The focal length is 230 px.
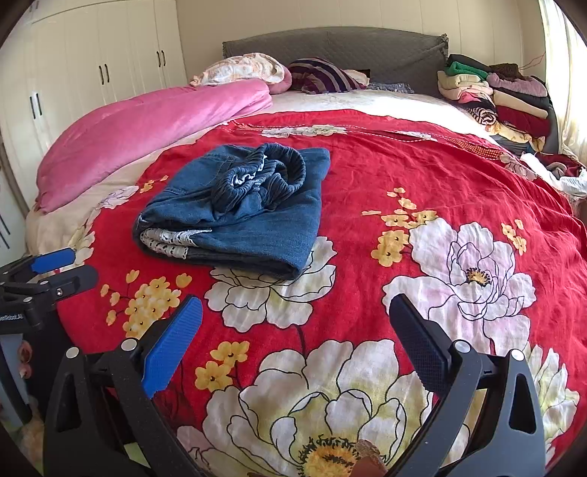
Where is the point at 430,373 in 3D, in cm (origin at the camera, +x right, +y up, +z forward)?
(5.0, -5.0, 6.4)

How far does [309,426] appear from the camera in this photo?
0.105 meters

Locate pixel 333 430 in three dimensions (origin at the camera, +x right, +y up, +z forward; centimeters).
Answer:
(2.4, -11.4, 10.1)

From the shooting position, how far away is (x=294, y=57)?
1631 mm

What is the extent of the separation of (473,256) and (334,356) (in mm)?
164

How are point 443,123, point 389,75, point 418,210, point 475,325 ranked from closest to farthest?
point 475,325 < point 418,210 < point 443,123 < point 389,75

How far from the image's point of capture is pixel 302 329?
152 millimetres

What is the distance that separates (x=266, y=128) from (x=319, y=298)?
20.31 inches

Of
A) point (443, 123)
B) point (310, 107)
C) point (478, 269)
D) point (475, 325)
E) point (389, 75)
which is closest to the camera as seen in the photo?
point (475, 325)

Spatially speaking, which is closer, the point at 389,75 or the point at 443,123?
the point at 443,123

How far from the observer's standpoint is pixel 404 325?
0.091m

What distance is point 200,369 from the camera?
0.135m

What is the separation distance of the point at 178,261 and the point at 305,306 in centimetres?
13.3

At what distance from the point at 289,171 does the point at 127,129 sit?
63.8 cm

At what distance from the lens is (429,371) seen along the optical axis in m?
0.065

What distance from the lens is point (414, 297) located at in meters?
0.157

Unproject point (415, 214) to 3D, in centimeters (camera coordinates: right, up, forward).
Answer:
(13.1, 2.6, 22.4)

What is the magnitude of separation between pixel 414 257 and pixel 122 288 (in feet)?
0.948

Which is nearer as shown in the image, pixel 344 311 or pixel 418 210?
pixel 344 311

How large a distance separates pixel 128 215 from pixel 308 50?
2112 mm

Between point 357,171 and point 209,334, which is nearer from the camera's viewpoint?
point 209,334

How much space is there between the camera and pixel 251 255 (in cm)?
17.2

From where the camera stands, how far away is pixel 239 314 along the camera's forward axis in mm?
167
